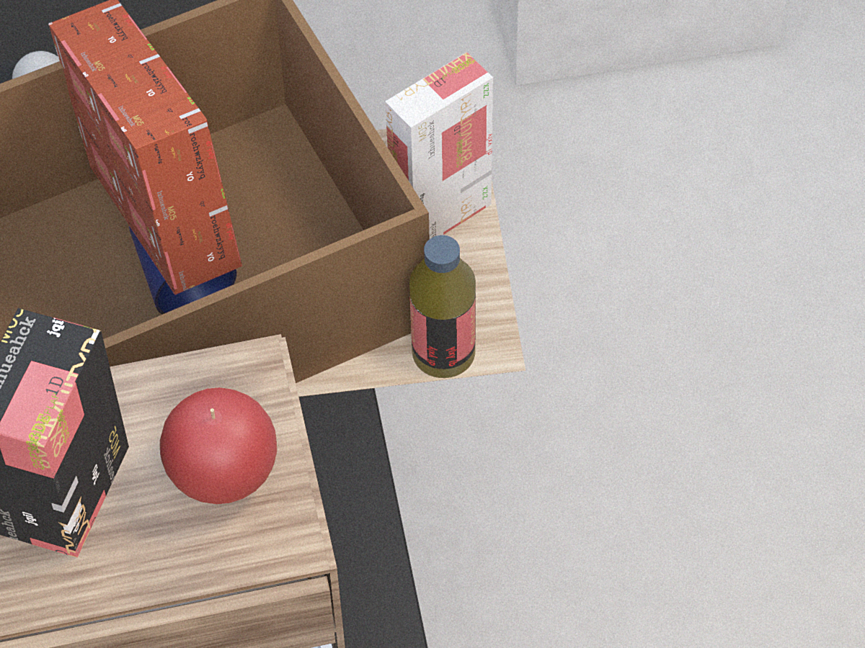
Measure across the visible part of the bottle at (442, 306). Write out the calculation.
True span ≈ 5.6 cm
Endpoints: (410, 306), (475, 306)
Apparent span = 475 - 410 = 65 px
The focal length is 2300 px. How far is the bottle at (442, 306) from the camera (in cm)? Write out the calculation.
Distance = focal length × true span / apparent span = 2300 × 5.6 / 65 = 198.2 cm
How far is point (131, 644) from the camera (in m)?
1.622
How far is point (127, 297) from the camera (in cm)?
209.7
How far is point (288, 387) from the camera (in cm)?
170.6
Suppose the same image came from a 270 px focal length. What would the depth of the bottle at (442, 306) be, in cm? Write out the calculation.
Distance = focal length × true span / apparent span = 270 × 5.6 / 65 = 23.3 cm
